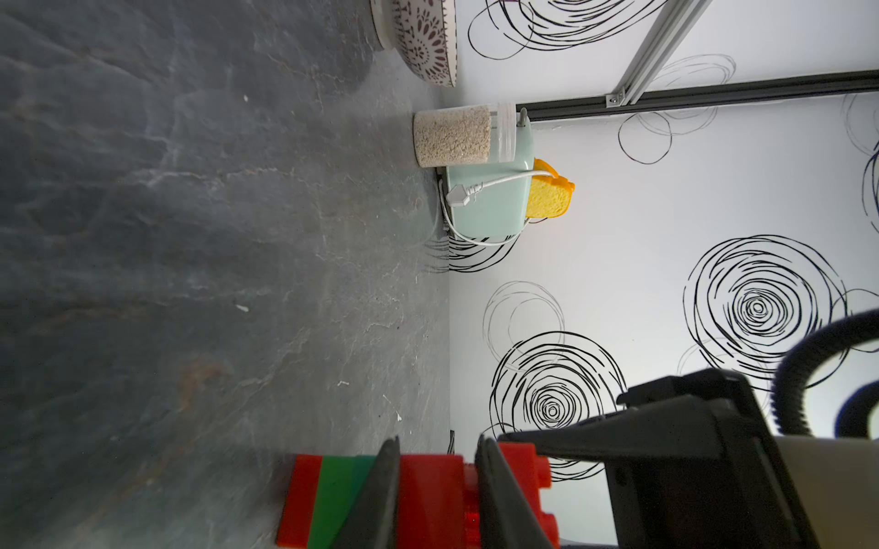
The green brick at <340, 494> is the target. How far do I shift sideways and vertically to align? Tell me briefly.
Move the gripper 0.037 m left and 0.034 m down.

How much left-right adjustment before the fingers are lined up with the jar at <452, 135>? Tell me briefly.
Roughly 0.019 m right for the jar at <452, 135>.

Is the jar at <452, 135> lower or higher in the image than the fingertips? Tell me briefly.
The jar at <452, 135> is higher in the image.

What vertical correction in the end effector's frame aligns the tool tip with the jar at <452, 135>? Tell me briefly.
You'd move 0.065 m up.

